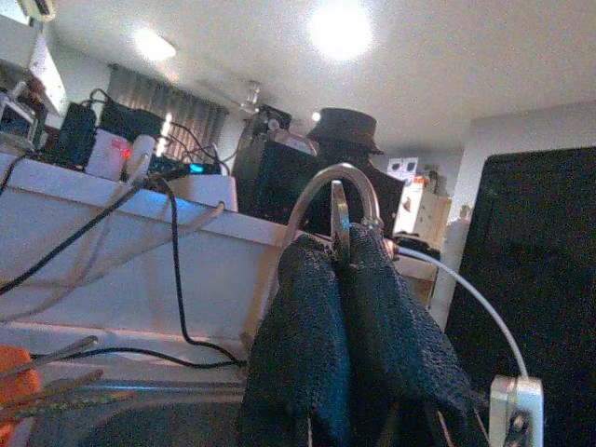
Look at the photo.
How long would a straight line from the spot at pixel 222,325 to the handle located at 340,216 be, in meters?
approx. 0.502m
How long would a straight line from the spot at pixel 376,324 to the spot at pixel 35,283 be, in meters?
approx. 0.487m
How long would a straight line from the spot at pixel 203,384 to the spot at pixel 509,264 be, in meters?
approx. 0.472m
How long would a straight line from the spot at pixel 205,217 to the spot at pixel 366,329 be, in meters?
approx. 0.447m
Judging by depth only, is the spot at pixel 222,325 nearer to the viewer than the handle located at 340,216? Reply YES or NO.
NO
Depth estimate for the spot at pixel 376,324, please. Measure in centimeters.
approx. 6.4cm
